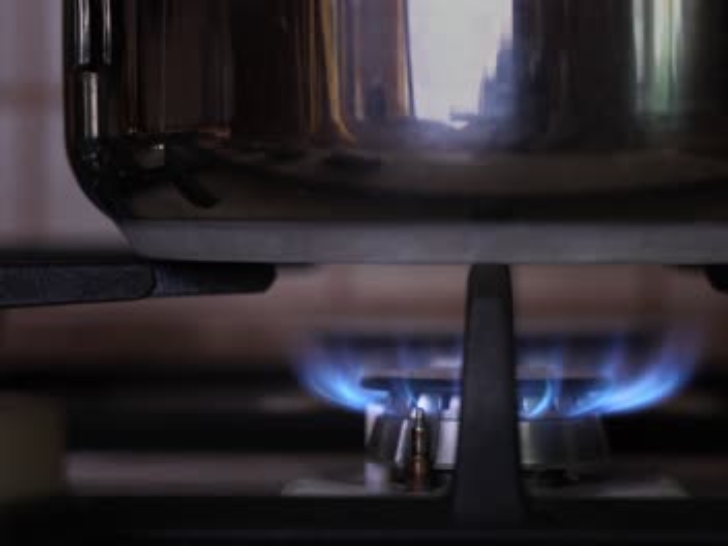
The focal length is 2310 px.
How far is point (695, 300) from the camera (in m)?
0.832
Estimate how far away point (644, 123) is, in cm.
51.9
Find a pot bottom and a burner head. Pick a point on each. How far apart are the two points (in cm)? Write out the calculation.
Pot bottom: at (505, 240), depth ≈ 53.3 cm
Burner head: at (445, 420), depth ≈ 57.0 cm
Offset in the image plane ≈ 4.6 cm
Depth offset = 57.0 − 53.3 = 3.7 cm
Total distance = √(offset in the image plane² + depth offset²) = √(4.6² + 3.7²) = 5.9 cm
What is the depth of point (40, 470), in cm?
56.8
